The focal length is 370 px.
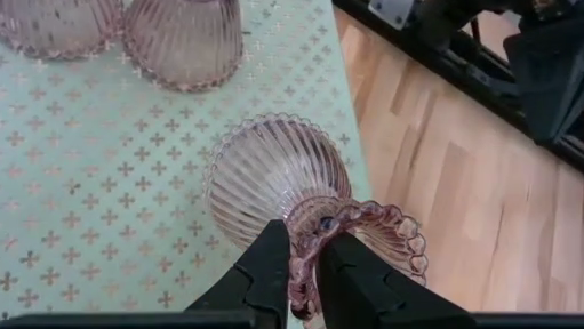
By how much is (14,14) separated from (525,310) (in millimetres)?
532

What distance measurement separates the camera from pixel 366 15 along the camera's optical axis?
468mm

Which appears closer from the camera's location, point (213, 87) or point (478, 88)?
point (213, 87)

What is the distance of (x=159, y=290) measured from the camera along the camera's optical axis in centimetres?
16.8

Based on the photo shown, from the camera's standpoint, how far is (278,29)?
244 millimetres

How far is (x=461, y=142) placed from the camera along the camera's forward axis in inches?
18.84

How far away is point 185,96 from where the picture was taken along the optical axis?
8.06 inches

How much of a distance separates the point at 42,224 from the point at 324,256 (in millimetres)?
137

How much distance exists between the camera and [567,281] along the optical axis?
1.544ft

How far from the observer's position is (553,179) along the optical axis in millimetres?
524

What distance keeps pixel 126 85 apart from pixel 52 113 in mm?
39

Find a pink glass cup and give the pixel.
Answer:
(271, 181)

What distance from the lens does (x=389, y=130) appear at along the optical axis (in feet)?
1.443

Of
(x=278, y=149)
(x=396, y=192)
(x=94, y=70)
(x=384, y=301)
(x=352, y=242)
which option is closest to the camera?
(x=384, y=301)

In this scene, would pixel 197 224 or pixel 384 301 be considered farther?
pixel 197 224

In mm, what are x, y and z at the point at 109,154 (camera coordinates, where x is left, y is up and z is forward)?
(91, 5, 179)

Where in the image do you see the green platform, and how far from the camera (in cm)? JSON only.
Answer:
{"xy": [72, 215], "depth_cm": 16.4}

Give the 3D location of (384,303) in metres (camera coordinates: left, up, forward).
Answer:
(-0.015, -0.023, 0.062)

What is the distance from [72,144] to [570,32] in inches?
12.45
